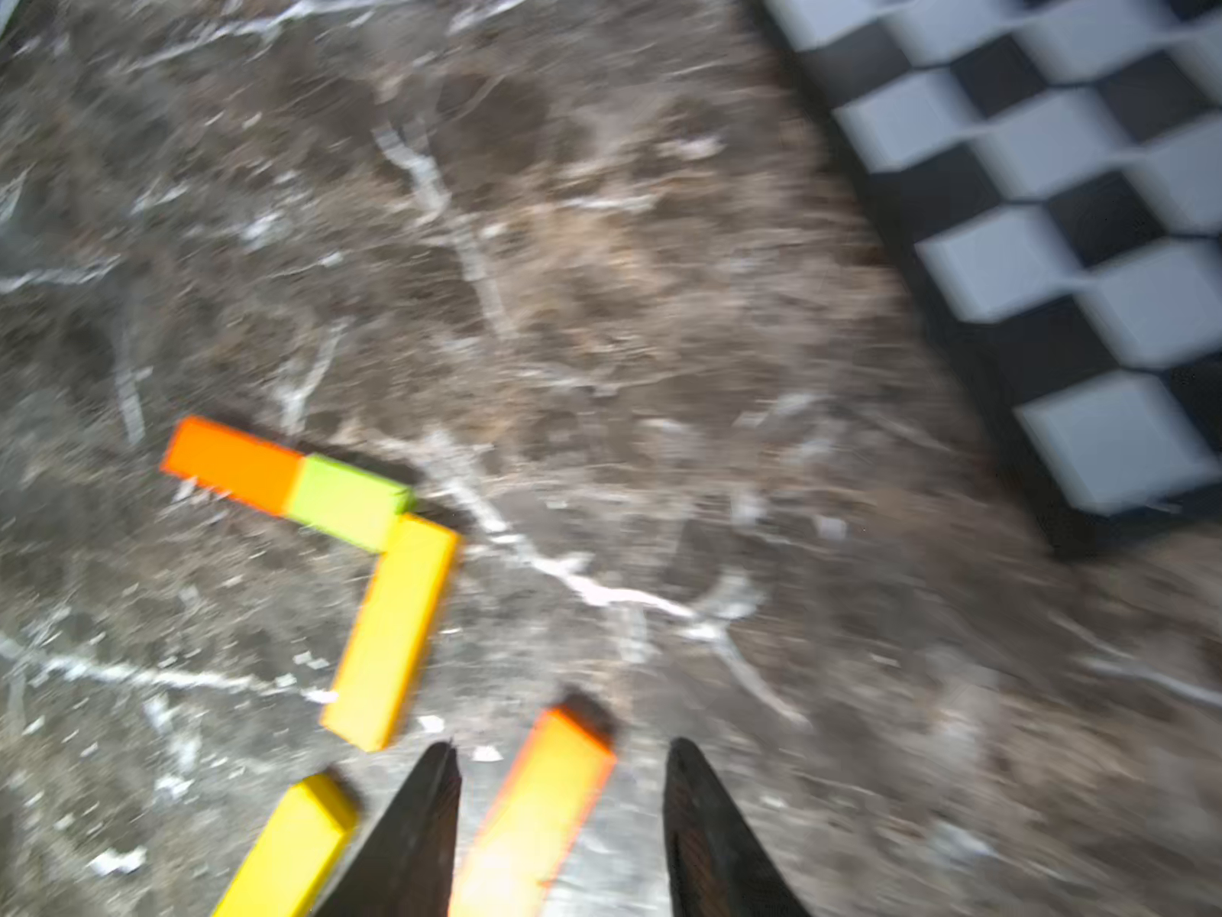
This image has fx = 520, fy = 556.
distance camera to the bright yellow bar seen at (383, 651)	9 inches
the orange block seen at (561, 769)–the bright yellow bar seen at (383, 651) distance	3 inches
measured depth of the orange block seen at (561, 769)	8 inches
